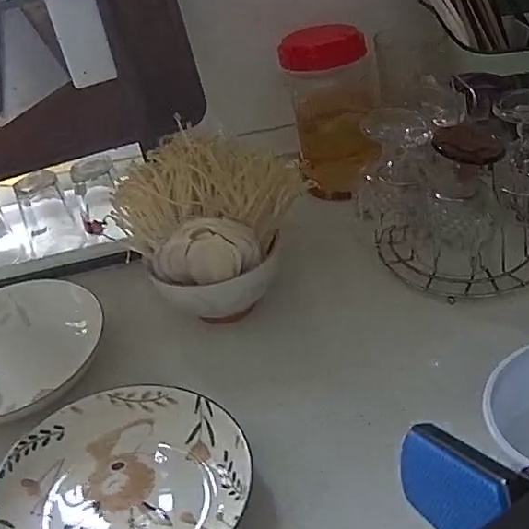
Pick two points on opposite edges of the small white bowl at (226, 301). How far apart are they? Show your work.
True size ~ 9.2 cm
Opposite edges: (164, 299), (274, 276)
Size in the image = sqrt((274 - 164)**2 + (299 - 276)**2) = 112 px
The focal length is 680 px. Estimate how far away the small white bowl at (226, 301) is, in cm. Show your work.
Depth = focal length * true size / size in the image = 680 * 9.2 / 112 = 55.9 cm
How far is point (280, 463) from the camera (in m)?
0.453
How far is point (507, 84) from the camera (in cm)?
55.6
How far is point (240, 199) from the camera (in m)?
0.575
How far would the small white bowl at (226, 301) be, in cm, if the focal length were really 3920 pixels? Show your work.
Depth = focal length * true size / size in the image = 3920 * 9.2 / 112 = 322.0 cm
